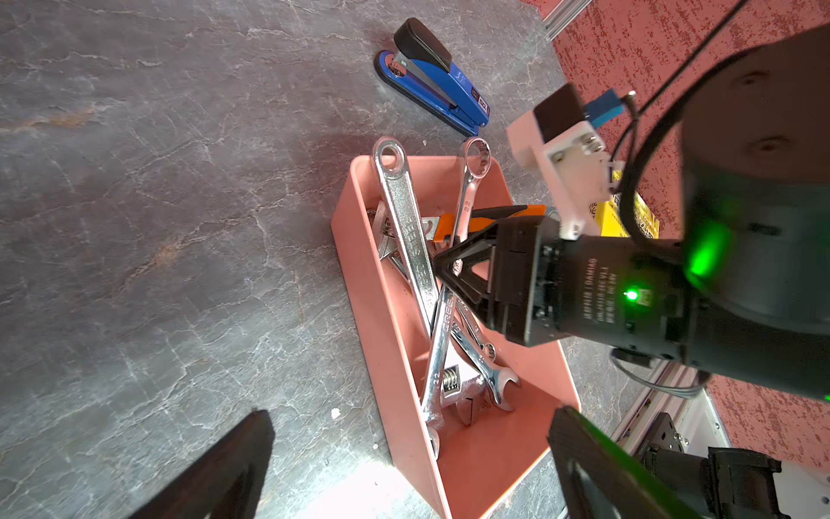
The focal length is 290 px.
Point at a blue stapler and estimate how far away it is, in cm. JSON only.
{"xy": [419, 69], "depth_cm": 33.6}
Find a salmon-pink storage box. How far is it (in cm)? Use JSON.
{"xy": [491, 451], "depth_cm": 23.6}
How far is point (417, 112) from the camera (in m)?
0.36
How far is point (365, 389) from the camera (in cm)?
24.5
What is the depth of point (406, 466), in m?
0.21
